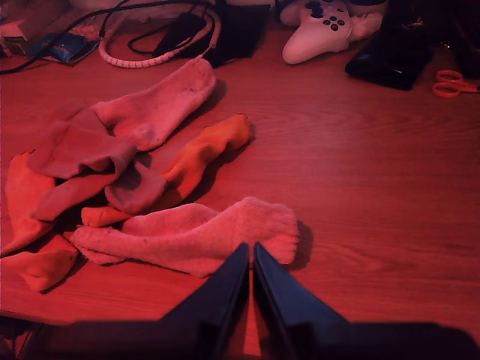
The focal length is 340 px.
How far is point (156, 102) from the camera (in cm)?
47.4
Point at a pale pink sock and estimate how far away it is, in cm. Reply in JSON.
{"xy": [190, 238], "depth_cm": 27.6}
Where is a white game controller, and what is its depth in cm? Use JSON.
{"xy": [327, 29], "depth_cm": 49.1}
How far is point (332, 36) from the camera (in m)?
0.496
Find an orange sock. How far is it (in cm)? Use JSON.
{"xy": [230, 134], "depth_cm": 39.6}
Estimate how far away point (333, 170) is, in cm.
37.1
